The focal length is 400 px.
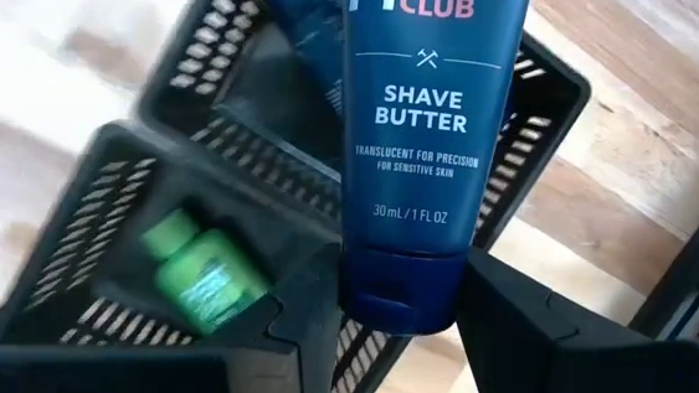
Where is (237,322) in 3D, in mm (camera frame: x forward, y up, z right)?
(65, -20, -18)

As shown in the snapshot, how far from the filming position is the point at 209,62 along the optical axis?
6.88 inches

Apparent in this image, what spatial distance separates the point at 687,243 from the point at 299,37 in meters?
0.27

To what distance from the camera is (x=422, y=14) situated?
68 mm

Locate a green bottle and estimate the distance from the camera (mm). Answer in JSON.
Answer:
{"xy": [206, 273], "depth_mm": 191}

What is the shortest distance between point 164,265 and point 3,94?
0.11m

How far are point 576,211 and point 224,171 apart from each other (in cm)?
20.3

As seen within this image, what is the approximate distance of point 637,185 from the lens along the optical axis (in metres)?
0.24

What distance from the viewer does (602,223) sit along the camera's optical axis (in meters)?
0.24

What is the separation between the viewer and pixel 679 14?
0.22m

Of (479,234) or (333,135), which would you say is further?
(333,135)

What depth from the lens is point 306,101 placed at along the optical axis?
20.4 cm

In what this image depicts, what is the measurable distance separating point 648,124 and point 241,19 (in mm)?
235

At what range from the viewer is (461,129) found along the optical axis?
0.241 ft

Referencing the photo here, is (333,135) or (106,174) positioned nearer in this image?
(106,174)

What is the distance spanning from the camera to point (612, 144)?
23.2 centimetres

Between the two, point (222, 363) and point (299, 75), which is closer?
point (222, 363)

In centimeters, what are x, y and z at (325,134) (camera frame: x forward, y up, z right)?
(20.9, 3.2, -1.2)

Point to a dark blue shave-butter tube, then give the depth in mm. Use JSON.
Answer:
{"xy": [407, 99], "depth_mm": 72}
